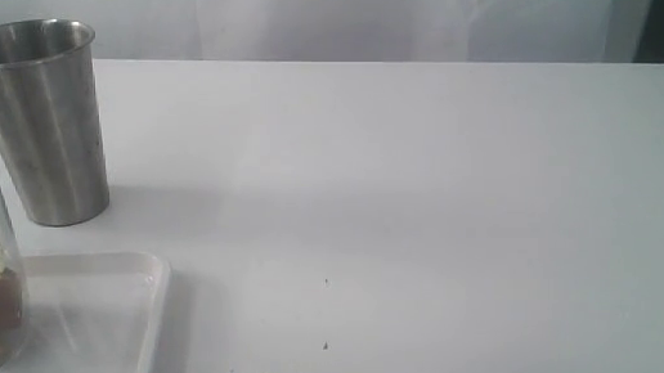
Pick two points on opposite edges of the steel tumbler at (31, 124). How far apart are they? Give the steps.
True size ≈ 14.3 cm
Endpoints: (22, 20), (40, 224)
Size in the image = √((40 - 22)² + (224 - 20)²) = 205 px
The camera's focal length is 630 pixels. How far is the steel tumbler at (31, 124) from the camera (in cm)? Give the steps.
Depth = focal length × true size / size in the image = 630 × 14.3 / 205 = 43.9 cm
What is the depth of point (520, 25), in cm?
72.3
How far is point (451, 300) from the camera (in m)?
0.379
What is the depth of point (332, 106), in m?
0.626
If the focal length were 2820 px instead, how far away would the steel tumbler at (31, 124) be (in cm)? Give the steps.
Depth = focal length × true size / size in the image = 2820 × 14.3 / 205 = 196.7 cm
